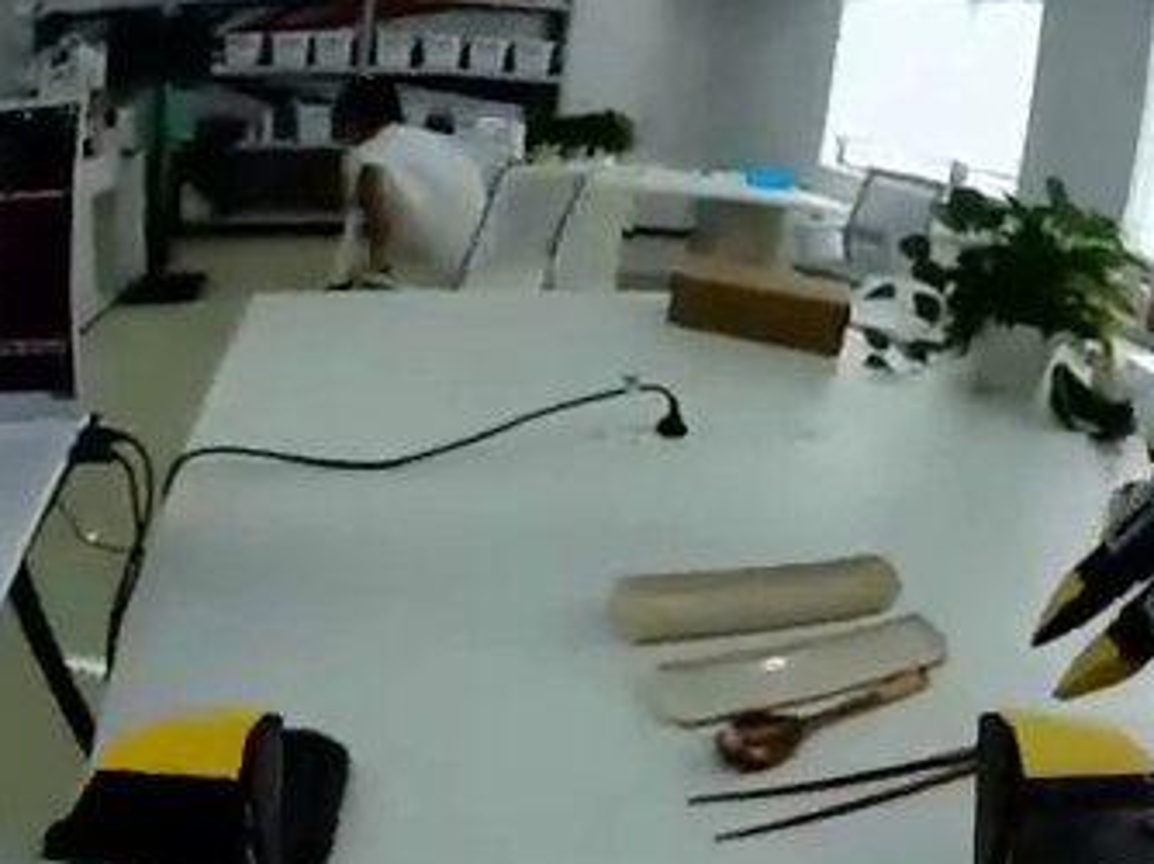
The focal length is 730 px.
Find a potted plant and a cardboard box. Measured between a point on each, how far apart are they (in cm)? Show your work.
Potted plant: at (1034, 285), depth ≈ 109.7 cm
Cardboard box: at (720, 295), depth ≈ 123.0 cm
Difference in the image plane ≈ 52.0 cm
Depth difference = 123.0 - 109.7 = 13.3 cm
Total distance = √(difference in the image plane² + depth difference²) = √(52.0² + 13.3²) = 53.7 cm
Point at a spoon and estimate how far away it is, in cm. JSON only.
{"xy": [758, 741], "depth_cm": 41.3}
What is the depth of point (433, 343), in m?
1.027
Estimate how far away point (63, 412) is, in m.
0.422
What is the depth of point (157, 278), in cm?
383.9
